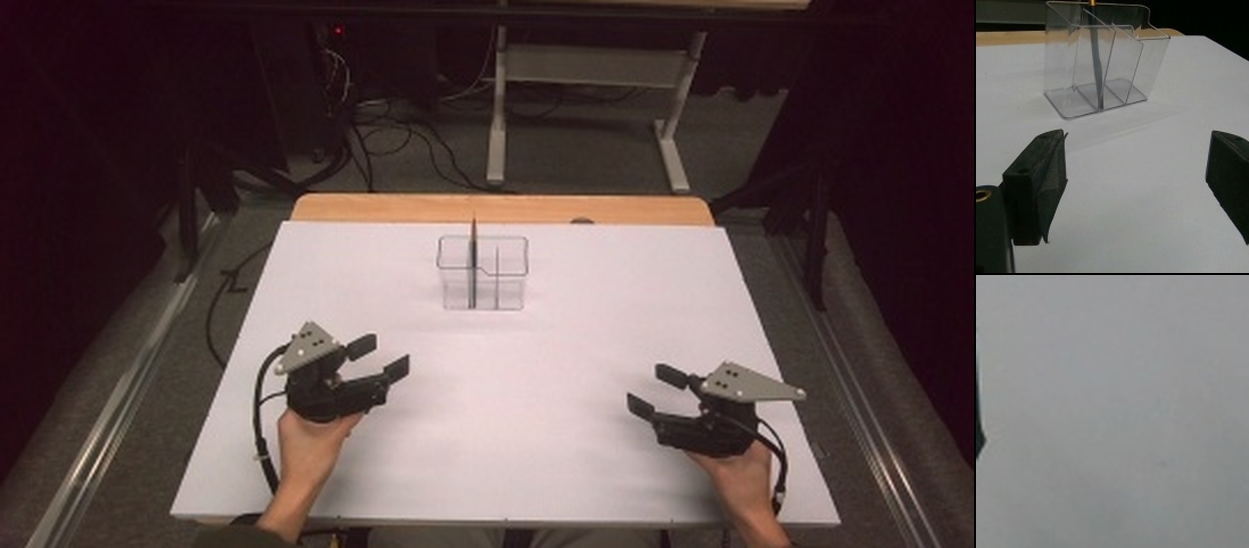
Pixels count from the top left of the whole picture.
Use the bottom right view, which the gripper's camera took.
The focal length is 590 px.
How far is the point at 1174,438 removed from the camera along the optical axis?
0.185m

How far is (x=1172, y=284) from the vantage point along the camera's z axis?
234mm

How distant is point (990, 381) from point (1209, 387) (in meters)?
0.075

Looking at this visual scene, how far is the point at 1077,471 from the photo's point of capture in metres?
0.179

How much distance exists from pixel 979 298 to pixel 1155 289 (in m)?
0.071

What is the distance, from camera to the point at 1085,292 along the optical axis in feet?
0.765

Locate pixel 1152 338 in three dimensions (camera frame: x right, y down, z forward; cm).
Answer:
(1.5, -2.7, 21.4)

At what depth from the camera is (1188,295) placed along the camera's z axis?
0.751 feet

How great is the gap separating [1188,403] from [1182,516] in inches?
1.64

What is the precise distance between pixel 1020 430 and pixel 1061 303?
6.4 cm

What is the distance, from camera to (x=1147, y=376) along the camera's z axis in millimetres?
202

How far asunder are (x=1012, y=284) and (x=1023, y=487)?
0.326 ft

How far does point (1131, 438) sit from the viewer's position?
185mm

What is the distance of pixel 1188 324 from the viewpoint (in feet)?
0.715

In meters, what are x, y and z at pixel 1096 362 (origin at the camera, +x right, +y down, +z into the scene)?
(-0.006, -0.017, 0.207)

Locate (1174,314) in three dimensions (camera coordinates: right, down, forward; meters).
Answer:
(0.024, -0.037, 0.222)

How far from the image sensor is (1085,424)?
0.621ft
